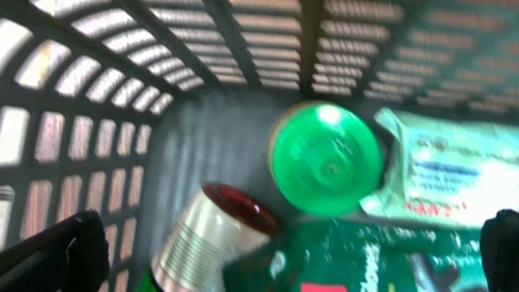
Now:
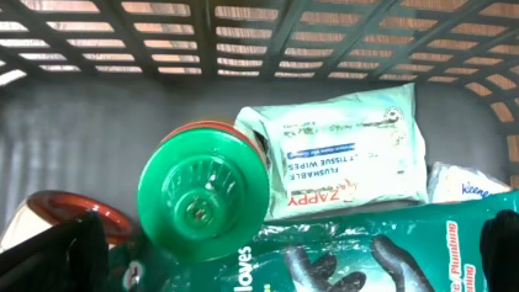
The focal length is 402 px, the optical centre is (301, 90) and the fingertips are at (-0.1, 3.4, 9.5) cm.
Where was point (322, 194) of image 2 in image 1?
[437, 207]
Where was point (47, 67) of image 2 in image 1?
[221, 76]
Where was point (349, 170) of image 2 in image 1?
[468, 194]
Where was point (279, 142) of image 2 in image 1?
[410, 148]
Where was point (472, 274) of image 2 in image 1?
out of view
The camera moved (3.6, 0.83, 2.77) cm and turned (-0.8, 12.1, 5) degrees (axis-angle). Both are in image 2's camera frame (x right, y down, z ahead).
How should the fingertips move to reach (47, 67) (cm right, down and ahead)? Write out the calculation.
Match in image 1: (221, 76)
Lens distortion: small
Without the rotation = (221, 76) rotated by (0.8, -12.1, -5) degrees = (126, 81)
Parallax in x = 126 − 47 = 79 px
Pixels from centre = 126 − 301 = -175 px
Depth = (focal length × move right − pixels from centre × move ahead) / parallax = (402 × 3.6 − (-175) × 2.77) / 79 = (1447.2 − (-484.75)) / 79 = 1931.95 / 79 = 24.5 cm
Right of the camera ≈ -15.6 cm
Down from the camera ≈ -1.5 cm
Offset = (right, down, depth) − fingertips = (-15.6, -1.5, 24.5) − (-0.1, 3.4, 9.5) = (-15.5, -4.9, 15.0) cm
Between the fingers? no
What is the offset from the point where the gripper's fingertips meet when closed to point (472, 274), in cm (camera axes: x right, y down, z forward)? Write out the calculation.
Match in image 1: out of view, so can't triangulate
Depth ≈ 24.5 cm
Right of the camera ≈ 10.6 cm
Down from the camera ≈ 11.3 cm
Offset = (right, down, depth) − fingertips = (10.6, 11.3, 24.5) − (-0.1, 3.4, 9.5) = (10.7, 7.9, 15.0) cm
Between the fingers? no
